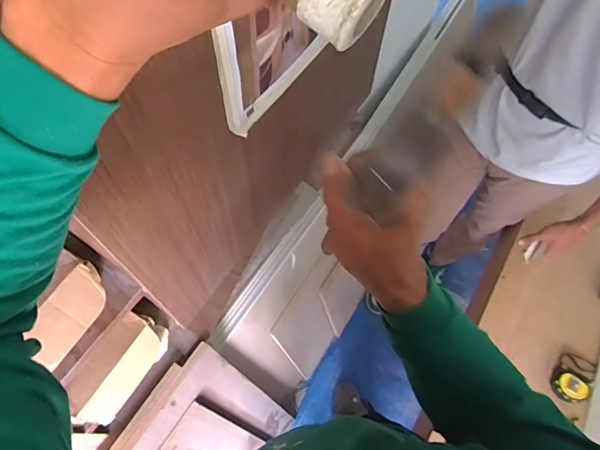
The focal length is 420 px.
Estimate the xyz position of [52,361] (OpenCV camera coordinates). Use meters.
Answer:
(-0.352, 0.193, 0.569)

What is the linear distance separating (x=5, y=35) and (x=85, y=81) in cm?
4.1

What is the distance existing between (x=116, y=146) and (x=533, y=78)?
30.60 inches

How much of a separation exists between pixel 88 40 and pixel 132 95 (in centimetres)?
23.8

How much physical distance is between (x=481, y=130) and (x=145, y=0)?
0.93 meters

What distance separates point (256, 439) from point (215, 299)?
1.680 ft

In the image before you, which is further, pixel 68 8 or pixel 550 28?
pixel 550 28

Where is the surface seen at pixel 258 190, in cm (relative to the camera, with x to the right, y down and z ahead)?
(-8.4, -7.0, 83.4)

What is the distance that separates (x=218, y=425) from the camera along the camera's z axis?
3.420ft

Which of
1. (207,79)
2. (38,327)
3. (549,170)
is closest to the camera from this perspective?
(207,79)

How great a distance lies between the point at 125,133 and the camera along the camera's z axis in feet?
1.42

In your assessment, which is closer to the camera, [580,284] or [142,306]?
[142,306]

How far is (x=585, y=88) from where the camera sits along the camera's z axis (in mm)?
782

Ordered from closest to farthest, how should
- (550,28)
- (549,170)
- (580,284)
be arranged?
1. (550,28)
2. (549,170)
3. (580,284)

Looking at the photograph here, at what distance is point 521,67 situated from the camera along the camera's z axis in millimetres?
850

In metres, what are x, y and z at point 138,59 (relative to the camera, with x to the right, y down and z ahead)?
(-0.084, -0.086, 0.211)

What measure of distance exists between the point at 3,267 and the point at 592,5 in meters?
0.88

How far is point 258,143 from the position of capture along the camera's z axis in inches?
29.81

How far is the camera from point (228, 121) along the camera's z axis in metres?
0.60

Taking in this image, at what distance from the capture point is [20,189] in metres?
0.22

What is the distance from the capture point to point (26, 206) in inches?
8.82

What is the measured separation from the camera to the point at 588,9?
717mm

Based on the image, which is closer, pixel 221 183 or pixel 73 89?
pixel 73 89
